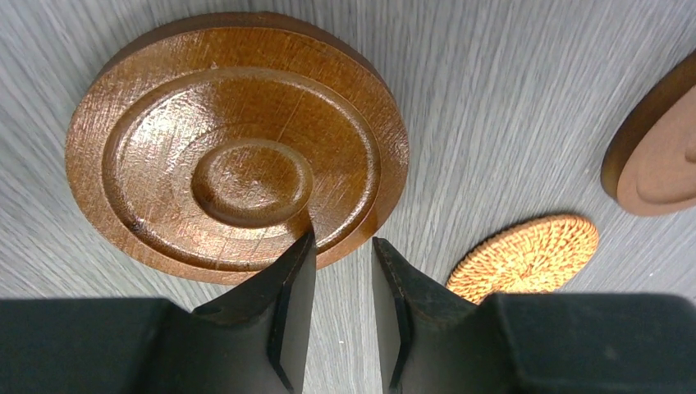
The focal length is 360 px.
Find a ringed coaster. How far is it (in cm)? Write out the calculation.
Pixel: (238, 143)
Edge pixels: (68, 179), (398, 114)
Size in the image = √((398 - 68)² + (179 - 114)²) = 336 px
Physical size ≈ 10.2 cm
Depth = focal length × physical size / size in the image = 360 × 10.2 / 336 = 10.9 cm
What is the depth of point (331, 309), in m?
0.209
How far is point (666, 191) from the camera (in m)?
0.184
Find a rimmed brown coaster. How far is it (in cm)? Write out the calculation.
Pixel: (525, 262)
Edge pixels: (450, 276), (597, 243)
Size in the image = √((597 - 450)² + (276 - 243)²) = 151 px
Physical size ≈ 9.4 cm
Depth = focal length × physical size / size in the image = 360 × 9.4 / 151 = 22.4 cm
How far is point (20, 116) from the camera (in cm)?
10.0
